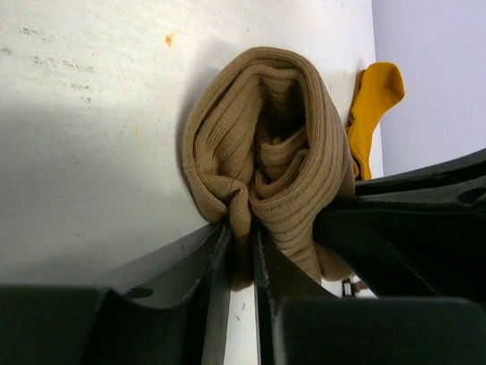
axial distance tip to the plain tan-brown ribbed fabric sock (millimetres): 17
the plain tan-brown ribbed fabric sock lateral displacement (millimetres; positive means right): 10
